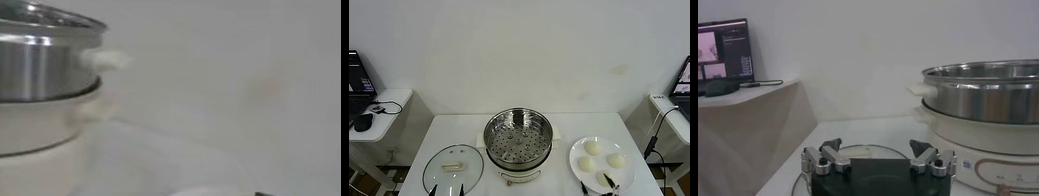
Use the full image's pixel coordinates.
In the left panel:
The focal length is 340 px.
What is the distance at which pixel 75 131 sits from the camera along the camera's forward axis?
0.398 metres

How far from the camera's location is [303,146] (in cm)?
71.1

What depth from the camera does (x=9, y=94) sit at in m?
0.319

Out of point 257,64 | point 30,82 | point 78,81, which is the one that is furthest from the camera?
point 257,64

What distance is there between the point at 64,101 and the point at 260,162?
0.485 m

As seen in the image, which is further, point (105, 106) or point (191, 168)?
point (191, 168)

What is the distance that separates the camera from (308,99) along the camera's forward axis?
2.273ft

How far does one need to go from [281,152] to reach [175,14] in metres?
0.360

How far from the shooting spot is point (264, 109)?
708 millimetres

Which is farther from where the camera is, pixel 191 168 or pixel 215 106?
pixel 215 106

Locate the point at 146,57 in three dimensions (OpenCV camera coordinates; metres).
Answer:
(-0.050, -0.082, 0.720)

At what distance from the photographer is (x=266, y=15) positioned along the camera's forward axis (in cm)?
67.4

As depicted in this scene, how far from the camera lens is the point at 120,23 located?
0.713 m

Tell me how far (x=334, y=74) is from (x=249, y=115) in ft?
0.596

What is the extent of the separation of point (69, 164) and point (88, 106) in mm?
80

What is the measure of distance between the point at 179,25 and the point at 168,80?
0.114 meters

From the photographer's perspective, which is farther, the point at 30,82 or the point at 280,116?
the point at 280,116

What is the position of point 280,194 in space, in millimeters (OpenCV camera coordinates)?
(196, 173, 602)

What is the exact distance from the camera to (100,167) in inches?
21.57

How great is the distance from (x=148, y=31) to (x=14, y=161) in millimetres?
429

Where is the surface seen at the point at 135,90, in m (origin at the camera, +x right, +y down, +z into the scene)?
(-0.076, -0.016, 0.736)

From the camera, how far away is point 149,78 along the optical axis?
0.727 m

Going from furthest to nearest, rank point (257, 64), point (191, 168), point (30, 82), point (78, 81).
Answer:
1. point (257, 64)
2. point (191, 168)
3. point (78, 81)
4. point (30, 82)
